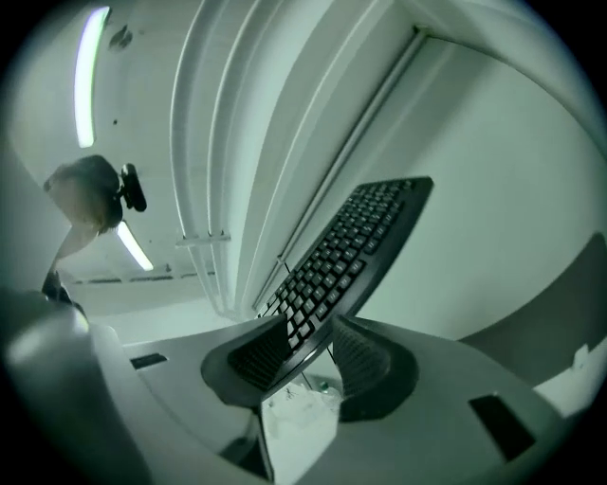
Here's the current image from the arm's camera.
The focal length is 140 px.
- What's the distance from my viewpoint to pixel (284, 214)? Tell me briefly.
- Its depth is about 88.5 cm.
- What distance is pixel (201, 184) from the camera at? Tell me briefly.
- Its depth is about 157.8 cm.
- is pixel (219, 172) closer than 36 cm to the camera
- no
- Can you tell if pixel (323, 116) is more than 100 cm away from the camera?
- no
- Now determine: pixel (258, 306) or pixel (418, 272), which is farther from the camera? Tell me briefly.
- Pixel (258, 306) is the more distant one.
- Estimate the camera's range to pixel (381, 160). Tell me briefly.
- Somewhere near 50.6 cm.
